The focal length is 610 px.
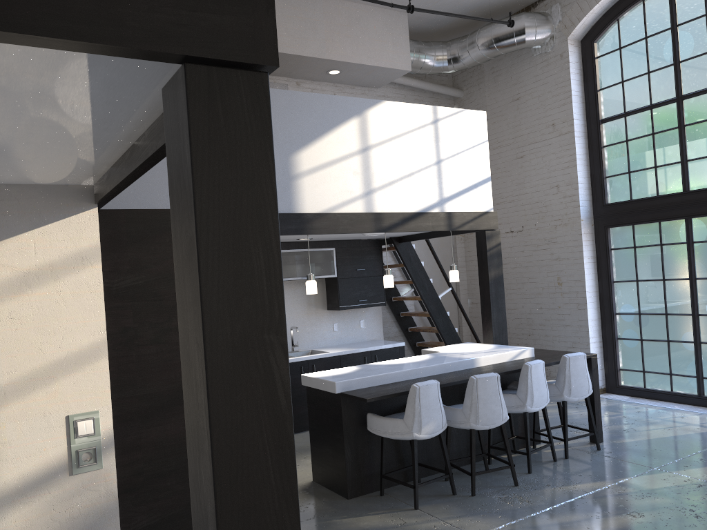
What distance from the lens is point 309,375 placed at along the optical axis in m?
5.39

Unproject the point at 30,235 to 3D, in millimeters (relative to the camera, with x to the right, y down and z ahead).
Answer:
(-1359, -163, 2572)

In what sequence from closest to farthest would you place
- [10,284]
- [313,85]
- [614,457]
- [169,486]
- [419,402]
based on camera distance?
[10,284] → [169,486] → [419,402] → [614,457] → [313,85]

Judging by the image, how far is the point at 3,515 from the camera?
97.7 inches

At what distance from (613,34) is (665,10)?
707mm

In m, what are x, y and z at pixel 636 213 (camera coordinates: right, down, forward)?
(3.54, -0.76, 7.67)

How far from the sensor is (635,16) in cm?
760

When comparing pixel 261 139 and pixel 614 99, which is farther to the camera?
pixel 614 99

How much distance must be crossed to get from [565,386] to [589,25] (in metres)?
5.06

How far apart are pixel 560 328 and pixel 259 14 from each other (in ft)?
26.3

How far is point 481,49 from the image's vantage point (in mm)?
8598

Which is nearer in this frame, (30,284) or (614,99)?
(30,284)

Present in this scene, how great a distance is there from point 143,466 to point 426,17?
7746 mm

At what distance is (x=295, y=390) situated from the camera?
23.6ft

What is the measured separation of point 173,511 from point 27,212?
151cm

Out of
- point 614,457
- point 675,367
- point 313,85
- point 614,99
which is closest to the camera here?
point 614,457

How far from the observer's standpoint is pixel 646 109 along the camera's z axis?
7525 mm

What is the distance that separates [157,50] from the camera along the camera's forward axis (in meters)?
1.03

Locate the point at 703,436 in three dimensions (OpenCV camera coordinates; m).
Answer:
(3.40, 1.58, 5.96)

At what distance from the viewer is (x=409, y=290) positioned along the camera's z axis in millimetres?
9372

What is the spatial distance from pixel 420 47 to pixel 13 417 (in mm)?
7840

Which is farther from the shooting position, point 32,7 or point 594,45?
point 594,45

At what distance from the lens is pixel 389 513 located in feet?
15.1
